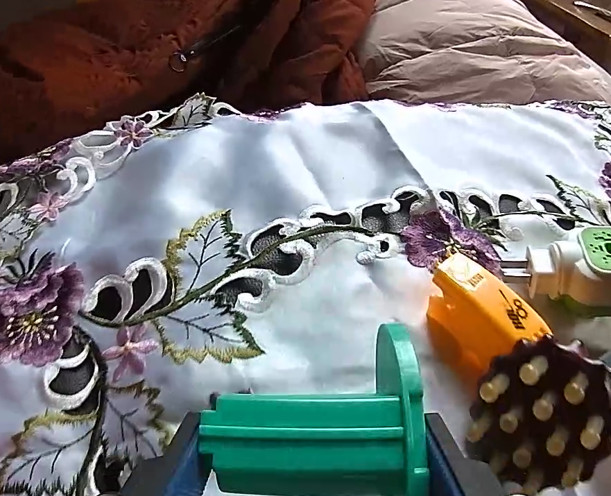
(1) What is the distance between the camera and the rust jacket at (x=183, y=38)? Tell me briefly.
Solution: In this image, the depth of the rust jacket at (x=183, y=38) is roughly 45.0 cm.
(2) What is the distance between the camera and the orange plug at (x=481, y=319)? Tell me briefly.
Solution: In this image, the depth of the orange plug at (x=481, y=319) is roughly 17.1 cm.
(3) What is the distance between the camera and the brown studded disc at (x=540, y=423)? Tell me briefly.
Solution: In this image, the depth of the brown studded disc at (x=540, y=423) is roughly 12.5 cm.
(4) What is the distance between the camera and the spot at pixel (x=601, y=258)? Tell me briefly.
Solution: In this image, the depth of the spot at pixel (x=601, y=258) is roughly 18.5 cm.
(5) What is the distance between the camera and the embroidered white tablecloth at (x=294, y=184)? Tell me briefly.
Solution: In this image, the depth of the embroidered white tablecloth at (x=294, y=184) is roughly 25.2 cm.
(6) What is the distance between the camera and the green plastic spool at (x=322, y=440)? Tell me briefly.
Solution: In this image, the depth of the green plastic spool at (x=322, y=440) is roughly 9.7 cm.
